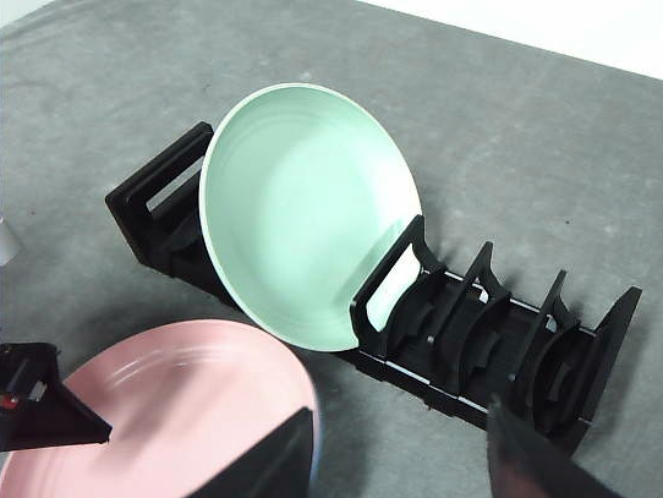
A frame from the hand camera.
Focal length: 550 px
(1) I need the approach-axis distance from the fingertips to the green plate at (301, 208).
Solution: 32.2cm.
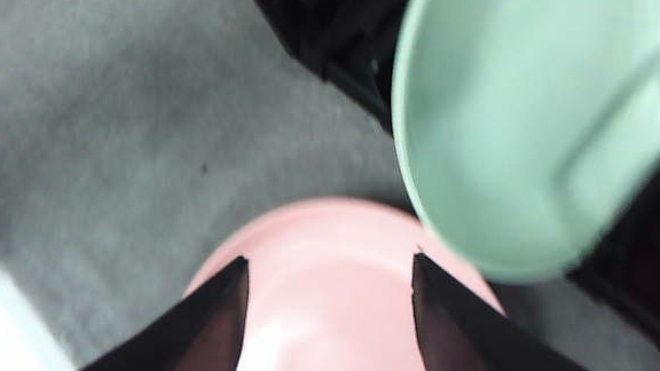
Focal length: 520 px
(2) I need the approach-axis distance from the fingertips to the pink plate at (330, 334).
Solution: 14.9cm.
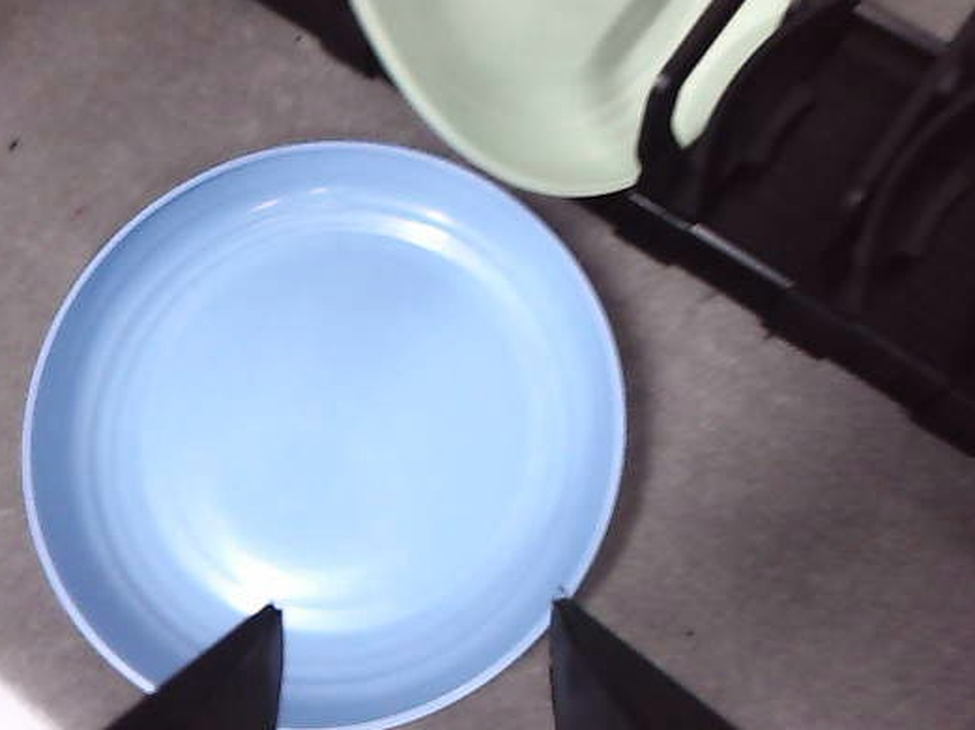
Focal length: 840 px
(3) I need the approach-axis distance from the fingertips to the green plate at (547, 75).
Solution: 20.2cm.
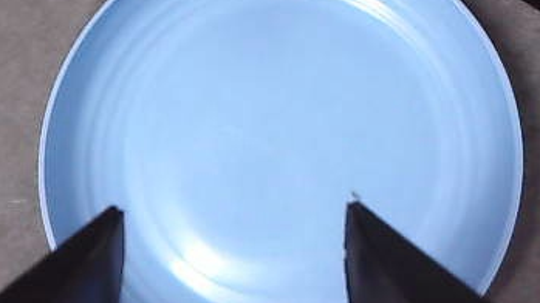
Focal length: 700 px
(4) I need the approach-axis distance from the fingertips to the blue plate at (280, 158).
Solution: 16.5cm.
